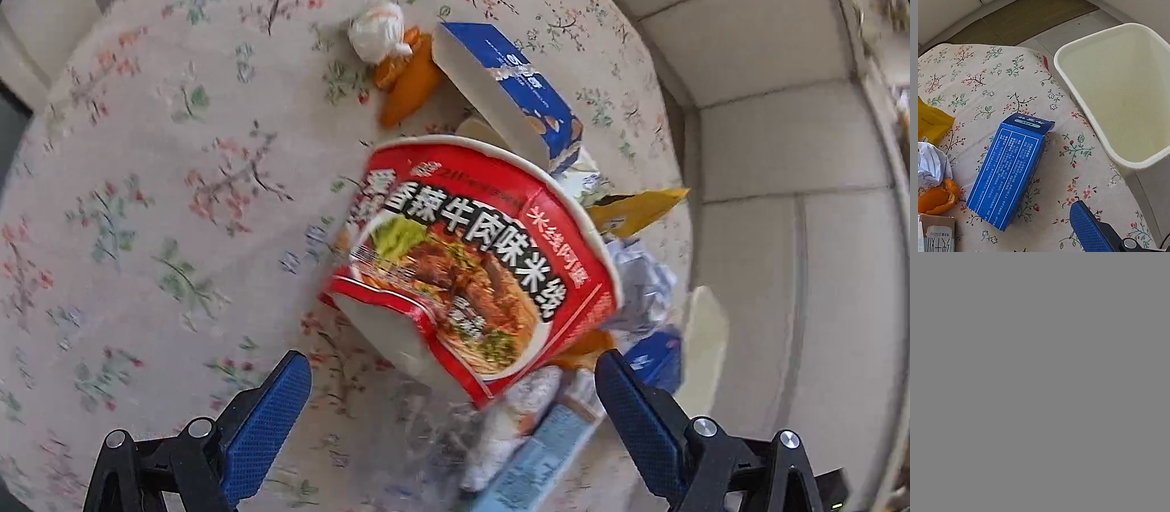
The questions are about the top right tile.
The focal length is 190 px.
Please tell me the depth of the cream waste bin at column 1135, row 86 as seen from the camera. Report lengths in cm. 43.9 centimetres.
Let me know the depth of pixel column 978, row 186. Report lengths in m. 0.195 metres.
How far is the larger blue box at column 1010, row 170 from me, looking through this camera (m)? 0.195 metres.
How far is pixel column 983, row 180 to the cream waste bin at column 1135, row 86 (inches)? 16.6 inches.
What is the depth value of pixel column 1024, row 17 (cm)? 83.0 centimetres.
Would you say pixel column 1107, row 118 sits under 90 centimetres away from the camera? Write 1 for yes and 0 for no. 1
